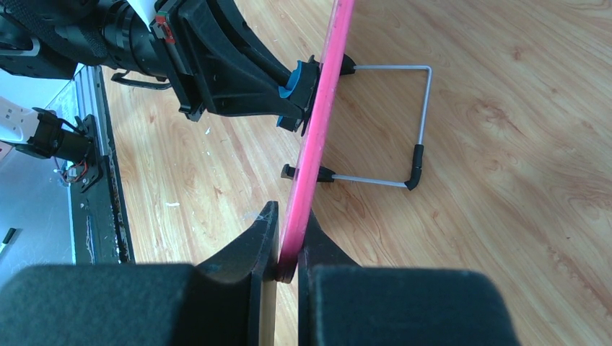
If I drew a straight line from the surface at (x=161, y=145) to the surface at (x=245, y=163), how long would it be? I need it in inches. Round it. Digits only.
9
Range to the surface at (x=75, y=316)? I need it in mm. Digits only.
31
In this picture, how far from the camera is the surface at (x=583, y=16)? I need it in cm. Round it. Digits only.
31
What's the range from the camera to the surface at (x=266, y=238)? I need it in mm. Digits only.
98
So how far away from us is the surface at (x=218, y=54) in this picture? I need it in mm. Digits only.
226
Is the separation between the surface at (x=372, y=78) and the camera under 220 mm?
No.
